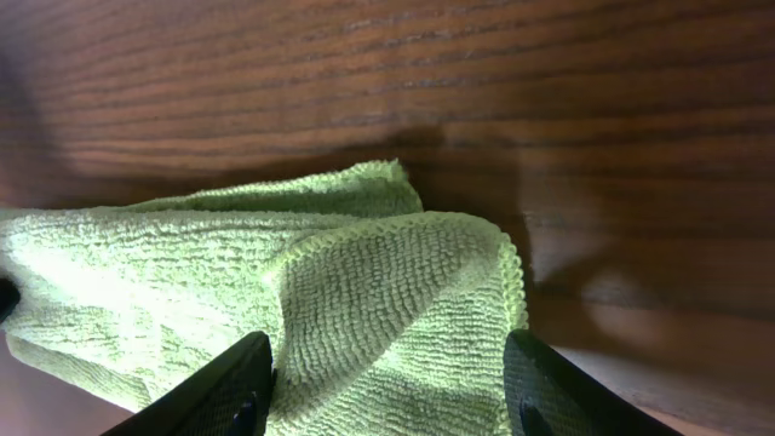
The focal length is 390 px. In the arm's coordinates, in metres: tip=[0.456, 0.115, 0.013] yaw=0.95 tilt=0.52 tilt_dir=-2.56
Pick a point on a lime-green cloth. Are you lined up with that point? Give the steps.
Lime-green cloth: at (313, 259)
Spot straight below the gripper: (383, 360)
Offset right in the image ≈ -0.016 m
Offset up in the image ≈ 0.024 m
Image right, in the arm's axes = (cos(yaw), sin(yaw)) = (cos(0.95), sin(0.95)) = (0.582, 0.813)
Image up, in the arm's axes = (-sin(yaw), cos(yaw)) = (-0.813, 0.582)
Move = offset right × image right + offset up × image up = -0.016 × (0.582, 0.813) + 0.024 × (-0.813, 0.582) = (-0.029, 0.001) m
Goal = tip + move = (0.456, 0.115) + (-0.029, 0.001) = (0.427, 0.116) m
Length of the move = √((-0.029)² + 0.001²) = 0.029 m
Lined up (within 0.02 m)? 0.029 ≥ 0.02, so no
